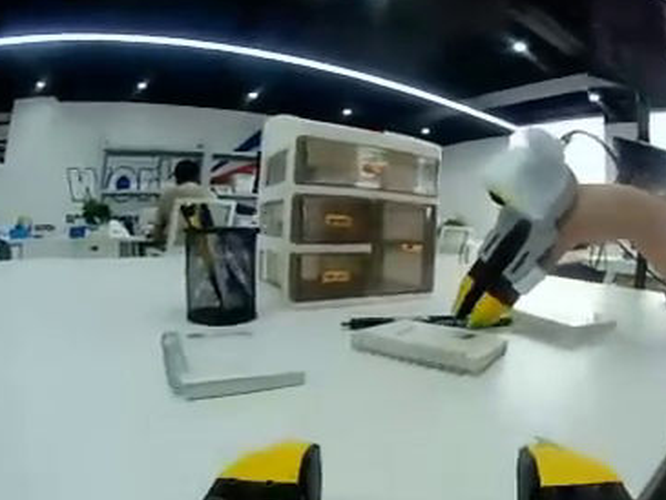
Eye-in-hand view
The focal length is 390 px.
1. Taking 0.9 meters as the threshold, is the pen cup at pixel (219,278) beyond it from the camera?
nope
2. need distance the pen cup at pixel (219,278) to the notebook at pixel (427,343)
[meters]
0.22 meters
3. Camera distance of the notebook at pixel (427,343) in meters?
0.29 meters
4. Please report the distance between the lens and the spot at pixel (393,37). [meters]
3.53 meters
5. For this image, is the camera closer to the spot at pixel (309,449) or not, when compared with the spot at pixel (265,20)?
yep
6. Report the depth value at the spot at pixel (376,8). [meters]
3.04 meters
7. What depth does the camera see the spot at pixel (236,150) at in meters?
5.61 meters
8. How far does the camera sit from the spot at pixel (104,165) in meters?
4.70 meters
